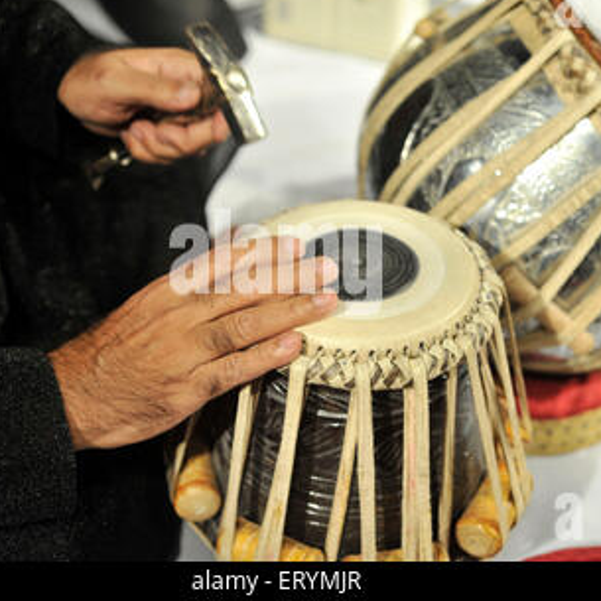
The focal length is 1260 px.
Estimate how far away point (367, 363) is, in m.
0.70
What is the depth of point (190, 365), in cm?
71.0
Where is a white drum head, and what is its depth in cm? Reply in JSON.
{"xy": [404, 306], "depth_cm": 71.9}
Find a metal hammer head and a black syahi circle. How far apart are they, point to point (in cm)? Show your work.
Metal hammer head: at (227, 83), depth ~ 81.5 cm
Black syahi circle: at (367, 263), depth ~ 74.7 cm
Difference across the image ~ 14.5 cm
Depth difference = 81.5 - 74.7 = 6.8 cm
Distance = sqrt(difference across the image**2 + depth difference**2) = sqrt(14.5**2 + 6.8**2) = 16.0 cm
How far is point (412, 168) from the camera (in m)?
0.88
